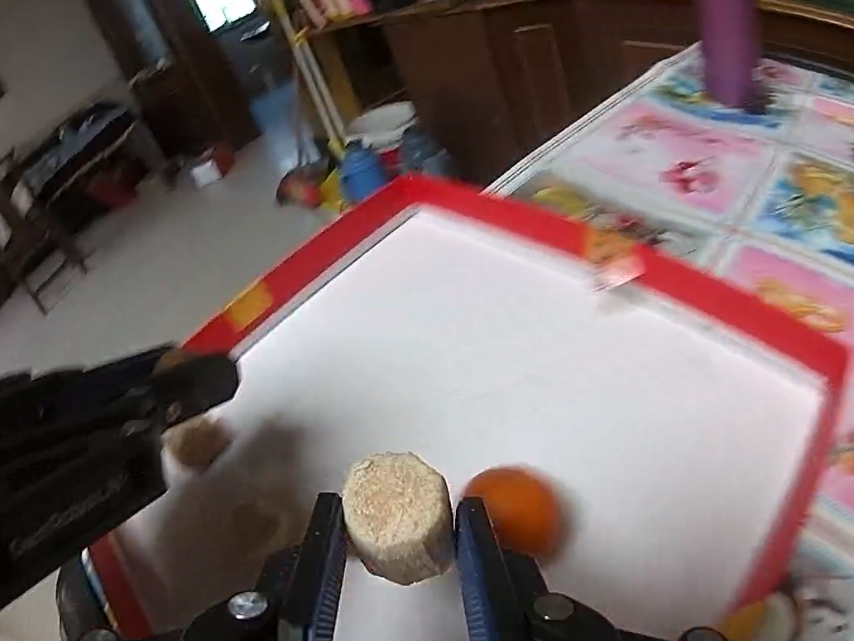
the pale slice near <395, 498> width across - 2.3 cm
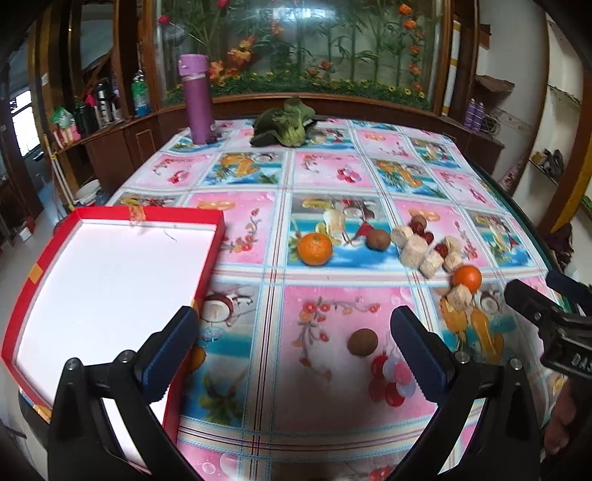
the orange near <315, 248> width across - 3.2 cm
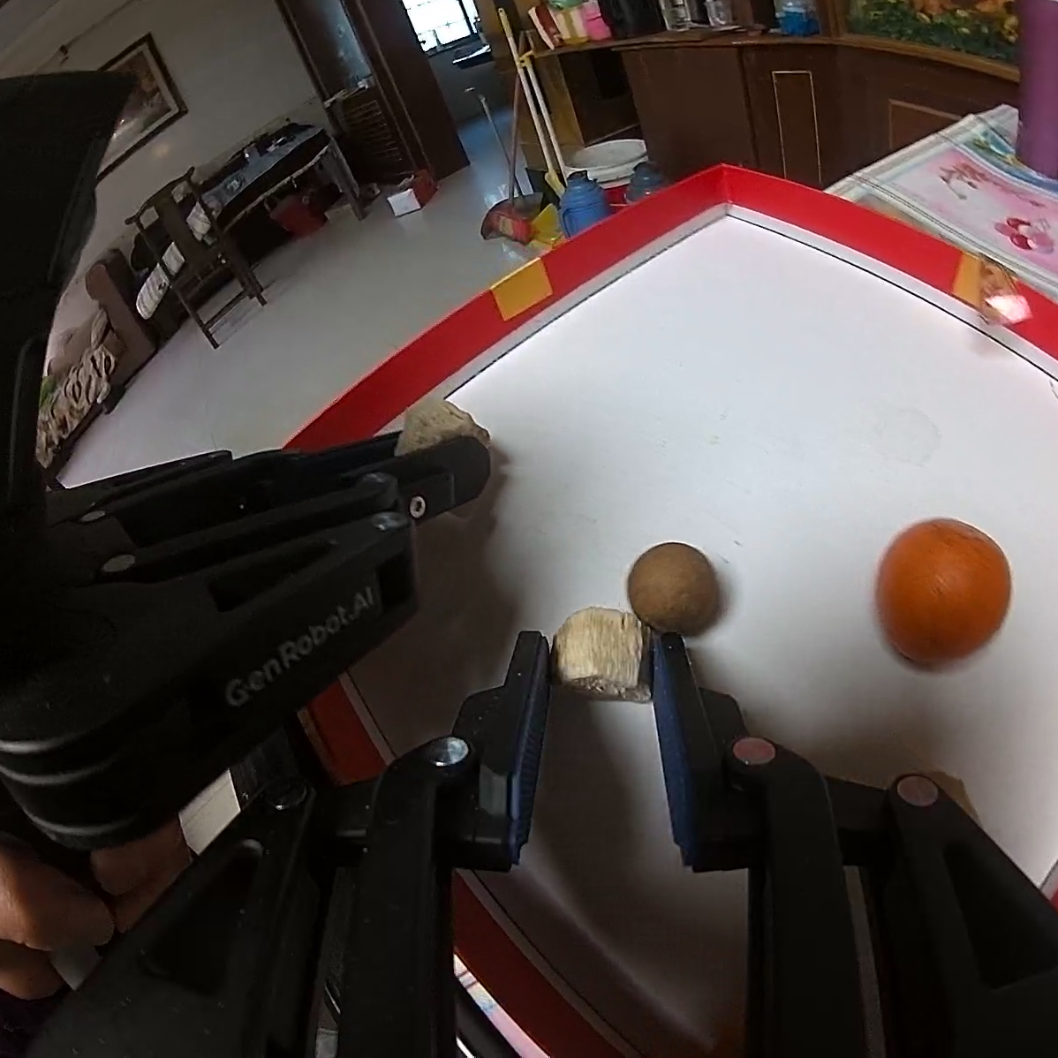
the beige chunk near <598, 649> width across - 1.9 cm
